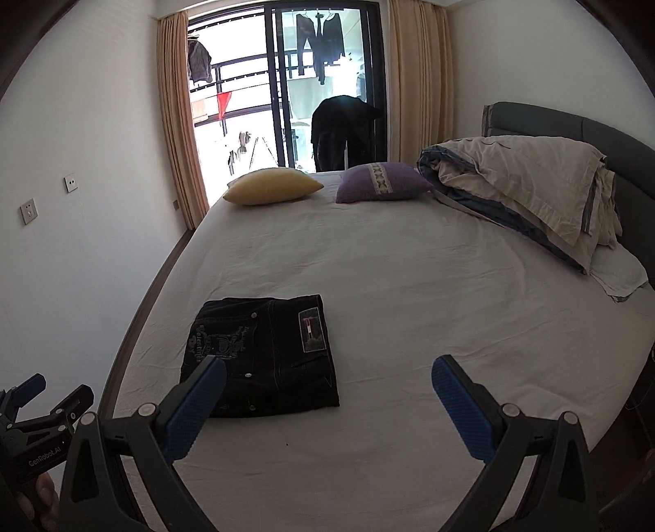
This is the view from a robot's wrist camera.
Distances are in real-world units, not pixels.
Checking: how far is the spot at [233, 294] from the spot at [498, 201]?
Straight line: 0.961 metres.

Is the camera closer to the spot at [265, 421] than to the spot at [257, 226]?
yes

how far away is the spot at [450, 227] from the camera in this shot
It's about 0.796 metres away.

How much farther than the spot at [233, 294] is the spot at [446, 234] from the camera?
0.224 metres.

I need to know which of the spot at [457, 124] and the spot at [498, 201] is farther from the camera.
The spot at [457, 124] is further.

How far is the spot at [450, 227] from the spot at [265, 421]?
Roughly 0.816 metres.

